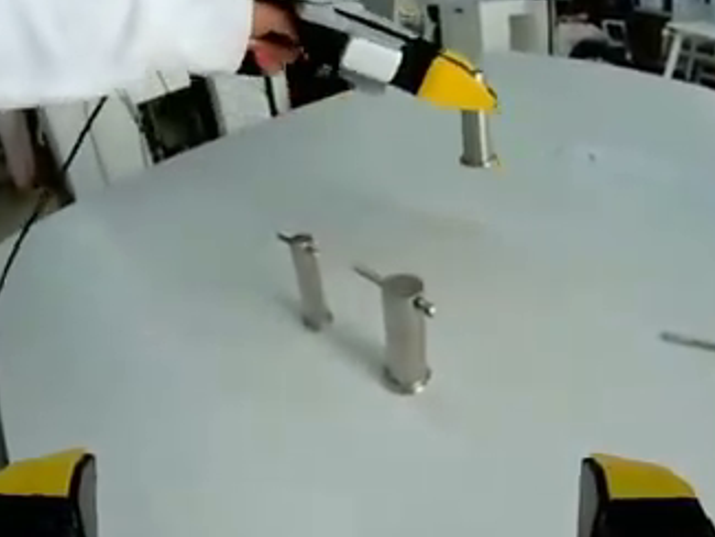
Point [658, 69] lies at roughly 335.8 centimetres from the camera.
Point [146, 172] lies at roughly 60.2 centimetres from the camera.
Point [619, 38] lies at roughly 346.5 centimetres from the camera.
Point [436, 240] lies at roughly 36.6 centimetres from the camera.
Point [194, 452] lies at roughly 22.3 centimetres from the camera.
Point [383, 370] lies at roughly 25.9 centimetres from the camera.
